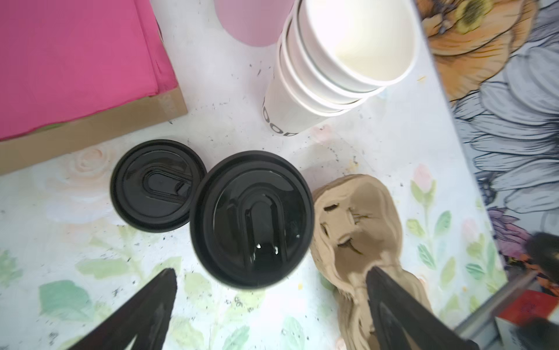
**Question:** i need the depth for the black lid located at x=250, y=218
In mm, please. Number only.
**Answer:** 132

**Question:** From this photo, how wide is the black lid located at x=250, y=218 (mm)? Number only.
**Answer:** 85

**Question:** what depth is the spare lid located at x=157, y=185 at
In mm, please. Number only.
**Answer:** 192

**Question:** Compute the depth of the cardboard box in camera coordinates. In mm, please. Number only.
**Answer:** 194

